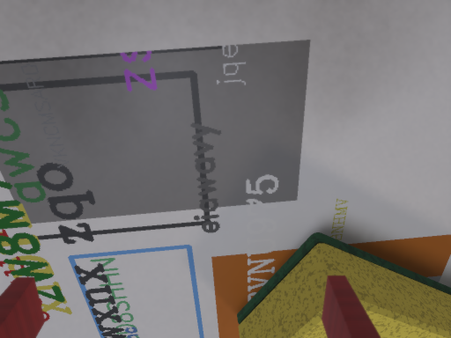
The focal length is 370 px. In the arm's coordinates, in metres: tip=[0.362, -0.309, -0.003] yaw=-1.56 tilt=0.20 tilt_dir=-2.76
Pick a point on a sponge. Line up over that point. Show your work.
Sponge: at (373, 281)
Spot straight below the gripper: (184, 156)
Offset right in the picture ≈ 0.079 m
Offset up in the picture ≈ -0.056 m
Picture right, in the arm's axes = (cos(yaw), sin(yaw)) = (cos(-1.56), sin(-1.56)) = (0.011, -1.000)
Picture up, in the arm's axes = (-sin(yaw), cos(yaw)) = (1.000, 0.011)
Move = offset right × picture right + offset up × picture up = 0.079 × (0.011, -1.000) + (-0.056) × (1.000, 0.011) = (-0.055, -0.080) m
New position = tip + move = (0.362, -0.309) + (-0.055, -0.080) = (0.307, -0.389) m
Length of the move = √((-0.055)² + (-0.080)²) = 0.097 m
Lined up already (within 0.02 m)? 0.097 ≥ 0.02, so no
